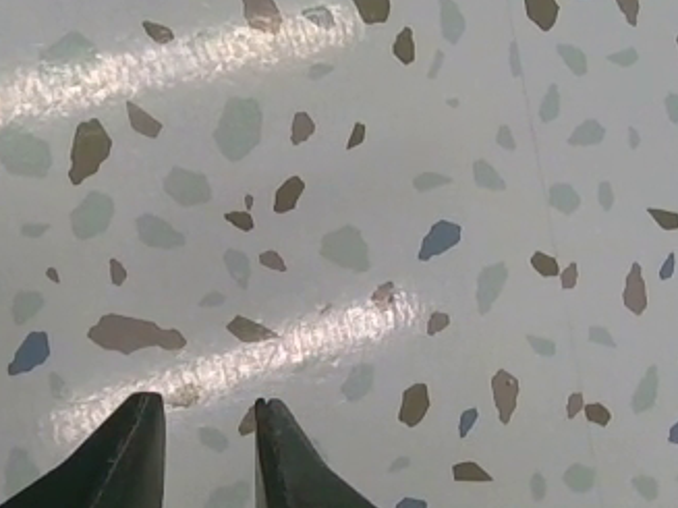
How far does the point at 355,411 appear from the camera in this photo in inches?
11.35

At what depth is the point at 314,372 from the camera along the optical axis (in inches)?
11.04

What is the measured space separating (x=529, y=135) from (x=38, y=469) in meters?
0.211

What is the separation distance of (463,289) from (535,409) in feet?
0.193

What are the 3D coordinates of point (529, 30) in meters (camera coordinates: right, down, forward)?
(0.070, -0.083, 0.310)

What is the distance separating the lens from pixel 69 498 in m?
0.090

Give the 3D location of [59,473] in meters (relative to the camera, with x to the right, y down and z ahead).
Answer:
(-0.035, 0.028, 0.098)

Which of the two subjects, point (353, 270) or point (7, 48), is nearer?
point (7, 48)

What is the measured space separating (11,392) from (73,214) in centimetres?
5.8

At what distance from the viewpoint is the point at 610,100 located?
1.076 feet

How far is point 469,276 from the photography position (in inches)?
12.02

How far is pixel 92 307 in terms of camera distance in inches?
9.72

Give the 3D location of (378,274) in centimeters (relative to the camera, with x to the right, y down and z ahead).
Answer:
(1.3, 0.8, 28.9)

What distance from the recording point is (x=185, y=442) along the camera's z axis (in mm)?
262

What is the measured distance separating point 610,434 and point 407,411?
95 millimetres

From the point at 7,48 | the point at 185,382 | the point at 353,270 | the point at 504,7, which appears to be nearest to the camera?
the point at 7,48

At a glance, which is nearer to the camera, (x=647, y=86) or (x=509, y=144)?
(x=509, y=144)

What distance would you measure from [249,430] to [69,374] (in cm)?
6.4

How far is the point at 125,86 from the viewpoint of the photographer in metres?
0.248

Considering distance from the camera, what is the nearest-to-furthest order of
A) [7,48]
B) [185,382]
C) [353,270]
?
[7,48]
[185,382]
[353,270]

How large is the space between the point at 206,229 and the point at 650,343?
0.636ft

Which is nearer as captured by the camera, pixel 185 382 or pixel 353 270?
pixel 185 382

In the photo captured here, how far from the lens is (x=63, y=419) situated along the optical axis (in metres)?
0.245
